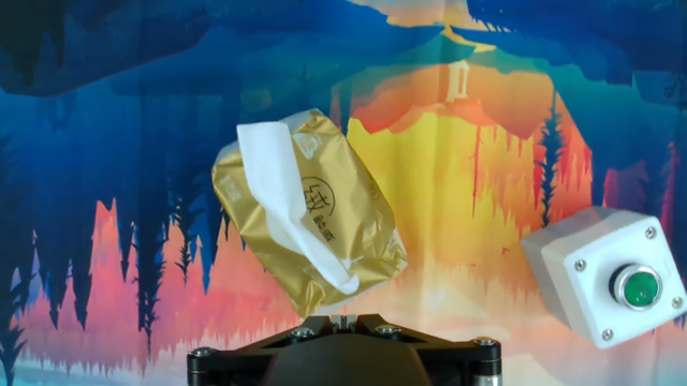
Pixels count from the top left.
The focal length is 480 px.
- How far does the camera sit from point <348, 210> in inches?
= 12.6
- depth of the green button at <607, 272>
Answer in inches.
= 12.5
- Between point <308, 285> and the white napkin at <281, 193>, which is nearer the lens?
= white napkin at <281, 193>
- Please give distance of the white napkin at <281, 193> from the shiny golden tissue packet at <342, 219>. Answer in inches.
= 2.0
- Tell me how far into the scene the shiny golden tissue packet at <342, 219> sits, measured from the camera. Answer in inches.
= 12.6
